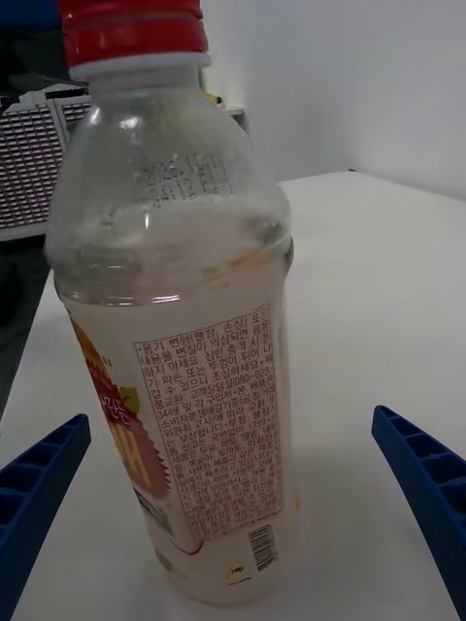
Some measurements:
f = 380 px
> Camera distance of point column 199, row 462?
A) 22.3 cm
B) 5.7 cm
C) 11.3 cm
C
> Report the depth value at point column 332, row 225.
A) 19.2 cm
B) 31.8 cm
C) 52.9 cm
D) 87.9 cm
C
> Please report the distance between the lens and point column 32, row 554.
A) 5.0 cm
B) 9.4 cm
B
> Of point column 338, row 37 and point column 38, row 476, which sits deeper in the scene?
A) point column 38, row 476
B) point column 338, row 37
B
